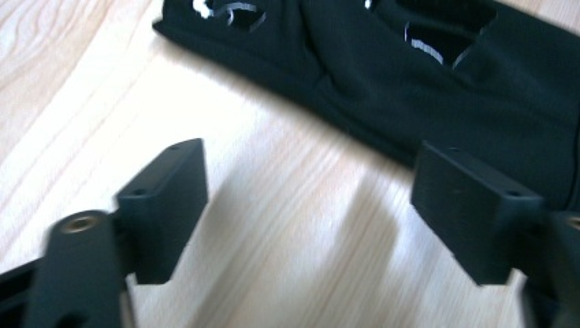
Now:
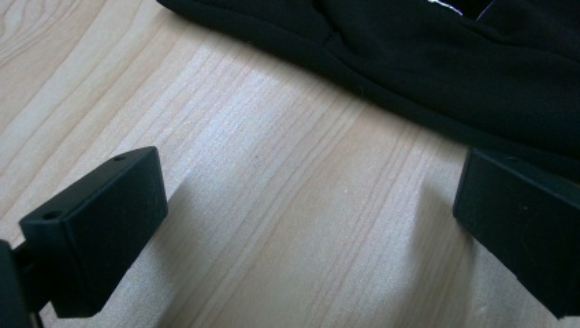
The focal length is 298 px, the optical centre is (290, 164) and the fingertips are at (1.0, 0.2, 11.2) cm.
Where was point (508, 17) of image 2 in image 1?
[482, 65]
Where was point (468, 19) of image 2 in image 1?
[446, 66]
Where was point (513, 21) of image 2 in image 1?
[487, 69]
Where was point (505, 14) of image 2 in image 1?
[480, 62]
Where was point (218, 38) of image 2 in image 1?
[214, 67]
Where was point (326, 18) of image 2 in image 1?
[317, 58]
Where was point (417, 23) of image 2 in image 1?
[400, 68]
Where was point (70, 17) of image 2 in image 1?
[66, 38]
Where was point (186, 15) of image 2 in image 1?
[184, 44]
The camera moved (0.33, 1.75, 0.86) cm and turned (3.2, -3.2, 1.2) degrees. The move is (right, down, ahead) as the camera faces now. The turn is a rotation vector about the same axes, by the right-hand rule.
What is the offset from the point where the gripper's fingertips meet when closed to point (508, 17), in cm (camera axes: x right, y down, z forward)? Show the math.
In image 1: (482, 65)
Lens distortion: small
With the camera's turn undone = (482, 65) rotated by (-3.2, 3.2, -1.2) degrees = (501, 76)
Disparity in y = 76 - 17 = 59 px
Pixels from centre = 76 - 164 = -88 px
Depth = (focal length * move down - pixels from centre * move ahead) / disparity = (298 * 1.75 - (-88) * 0.86) / 59 = (521.5 - (-75.68)) / 59 = 597.18 / 59 = 10.1 cm
Right of the camera: about 7.5 cm
Down from the camera: about -5.1 cm
From the fingertips = (right, down, depth) - fingertips = (7.5, -5.1, 10.1) - (1.0, 0.2, 11.2) = (6.5, -5.3, -1.1) cm
Is that point where the fingertips would close? no
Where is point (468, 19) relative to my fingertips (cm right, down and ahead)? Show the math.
In image 1: (446, 66)
Lens distortion: small
With the camera's turn undone = (446, 66) rotated by (-3.2, 3.2, -1.2) degrees = (463, 78)
Disparity in y = 78 - 19 = 59 px
Pixels from centre = 78 - 164 = -86 px
Depth = (focal length * move down - pixels from centre * move ahead) / disparity = (298 * 1.75 - (-86) * 0.86) / 59 = (521.5 - (-73.96)) / 59 = 595.46 / 59 = 10.1 cm
Right of the camera = (x - centre x) * depth / focal length = (468 - 290) * 10.1 / 298 = 6.0 cm
Down from the camera = (y - centre y) * depth / focal length = (19 - 164) * 10.1 / 298 = -4.9 cm
From the fingertips = (right, down, depth) - fingertips = (6.0, -4.9, 10.1) - (1.0, 0.2, 11.2) = (5.0, -5.1, -1.1) cm
Is that point where the fingertips would close? no
